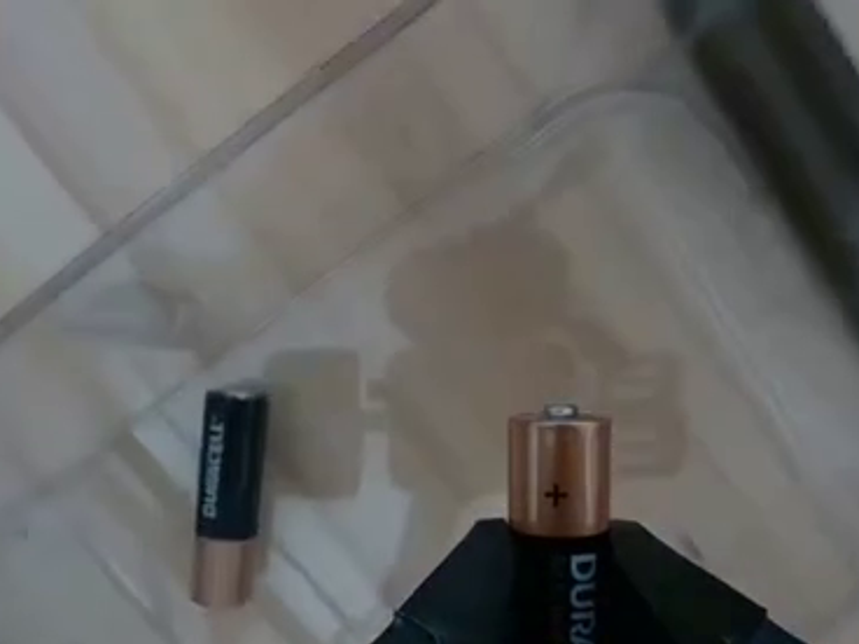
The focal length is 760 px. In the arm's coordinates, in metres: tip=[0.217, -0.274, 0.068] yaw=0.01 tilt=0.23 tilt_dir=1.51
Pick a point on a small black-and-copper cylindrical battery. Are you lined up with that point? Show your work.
Small black-and-copper cylindrical battery: at (559, 435)
Spot straight below the gripper: (548, 553)
Gap right in the image ≈ -0.001 m
Gap up in the image ≈ 0.019 m
Image right, in the arm's axes = (cos(yaw), sin(yaw)) = (cos(0.01), sin(0.01)) = (1.000, 0.010)
Image up, in the arm's axes = (-sin(yaw), cos(yaw)) = (-0.010, 1.000)
Move = gap right × image right + gap up × image up = -0.001 × (1.000, 0.010) + 0.019 × (-0.010, 1.000) = (-0.001, 0.019) m
Goal = tip + move = (0.217, -0.274) + (-0.001, 0.019) = (0.216, -0.255) m
Length of the move = √((-0.001)² + 0.019²) = 0.019 m
Lined up (within 0.02 m)? 0.019 < 0.02, so yes
